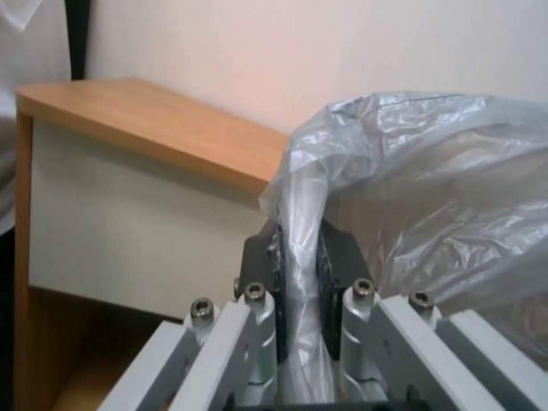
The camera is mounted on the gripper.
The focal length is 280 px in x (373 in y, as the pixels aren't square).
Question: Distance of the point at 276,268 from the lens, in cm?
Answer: 11.1 cm

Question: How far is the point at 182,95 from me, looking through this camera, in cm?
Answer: 56.6 cm

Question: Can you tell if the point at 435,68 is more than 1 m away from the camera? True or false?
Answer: False

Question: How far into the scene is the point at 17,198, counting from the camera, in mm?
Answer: 283 mm

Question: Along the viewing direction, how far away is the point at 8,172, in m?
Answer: 0.351 m

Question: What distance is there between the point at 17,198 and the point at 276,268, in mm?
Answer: 317 mm

